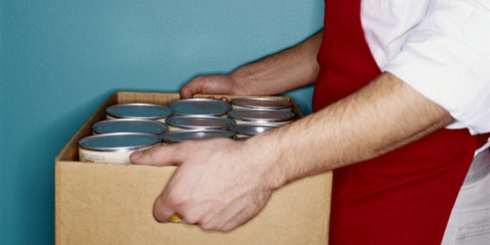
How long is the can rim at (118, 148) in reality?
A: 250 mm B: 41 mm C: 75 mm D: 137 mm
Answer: C: 75 mm
